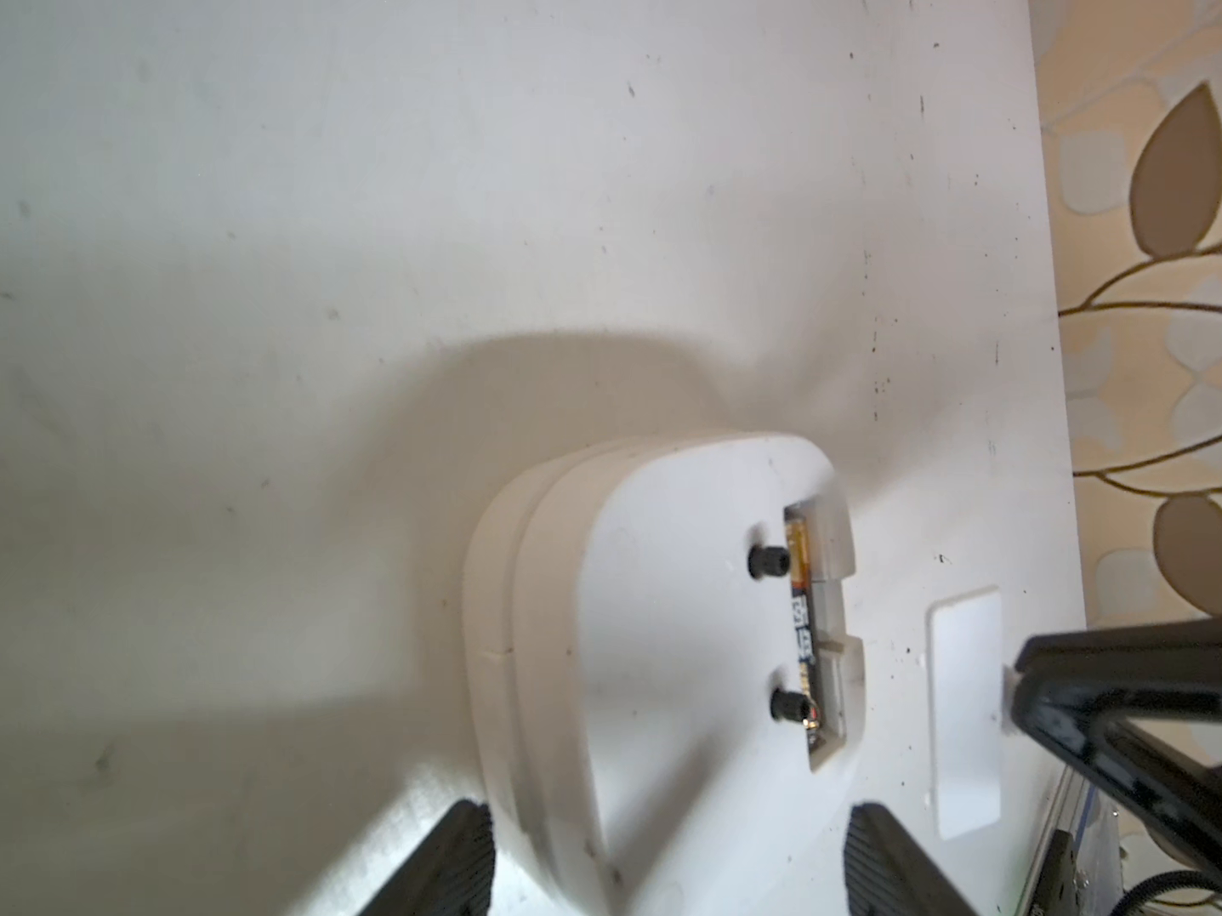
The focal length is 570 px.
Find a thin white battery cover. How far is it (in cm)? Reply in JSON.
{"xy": [962, 708], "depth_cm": 29.6}
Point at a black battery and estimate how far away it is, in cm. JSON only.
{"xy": [804, 618], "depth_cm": 14.5}
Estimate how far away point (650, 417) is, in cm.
14.1
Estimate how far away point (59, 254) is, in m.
0.072
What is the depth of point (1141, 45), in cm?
43.3
